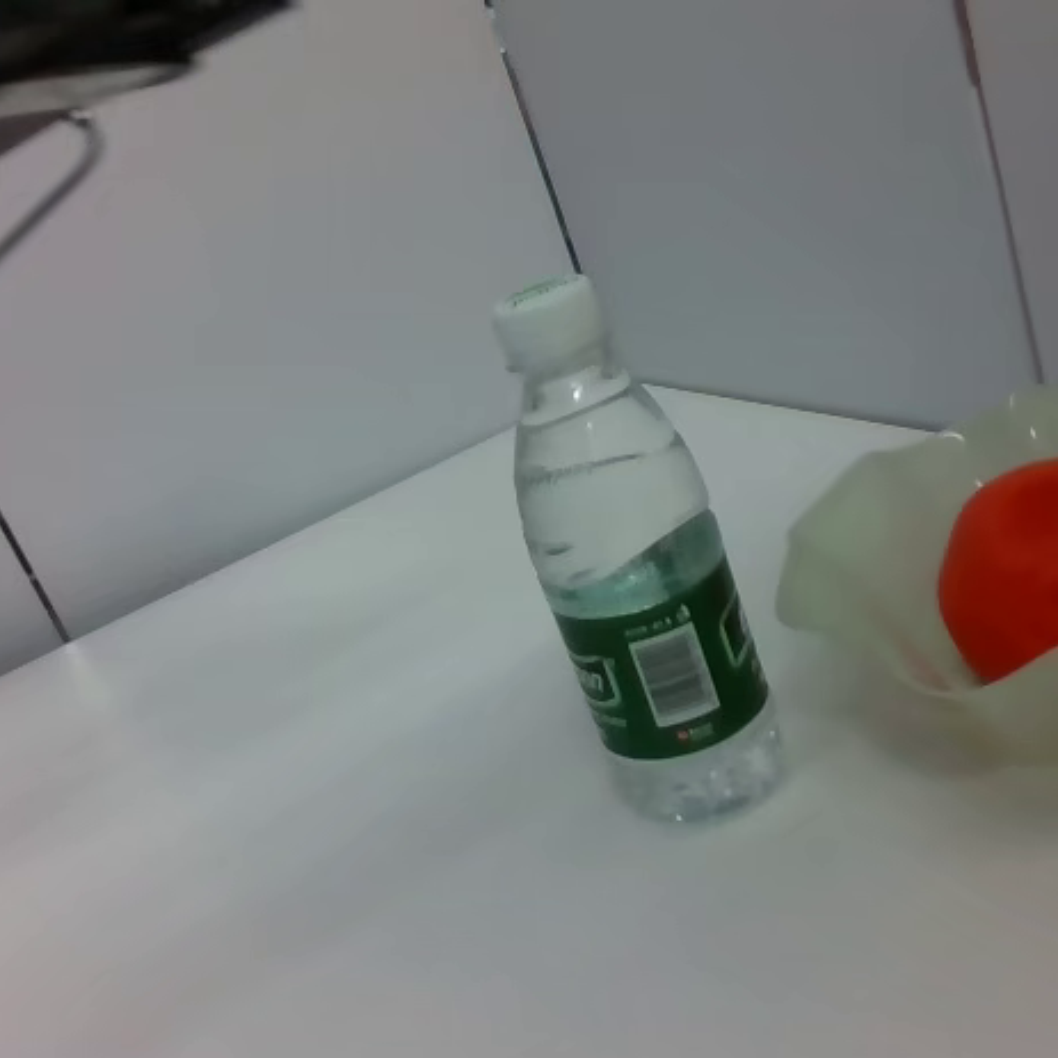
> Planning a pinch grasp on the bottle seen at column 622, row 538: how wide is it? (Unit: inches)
2.2
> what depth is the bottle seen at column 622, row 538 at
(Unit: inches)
16.1
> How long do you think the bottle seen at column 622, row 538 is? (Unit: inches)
7.1
